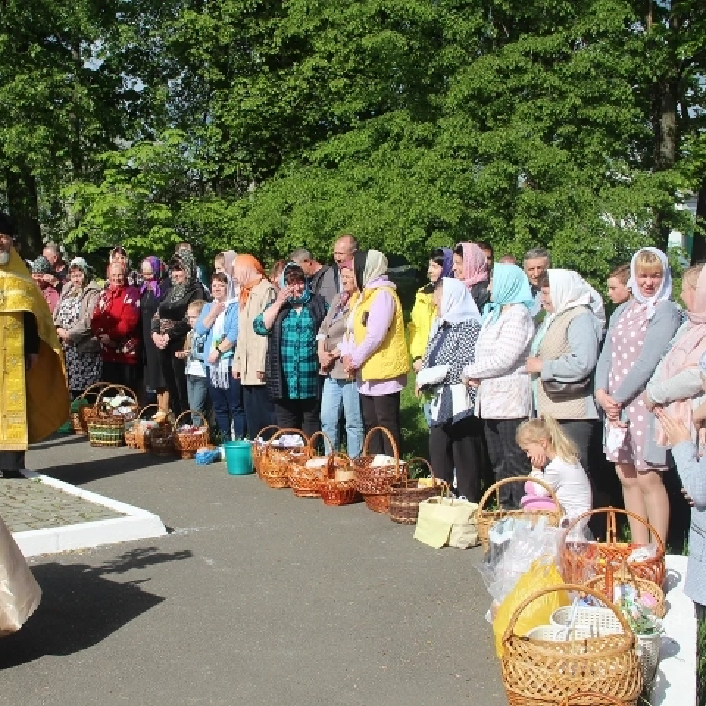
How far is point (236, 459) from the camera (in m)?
9.961
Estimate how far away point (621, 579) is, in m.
5.230
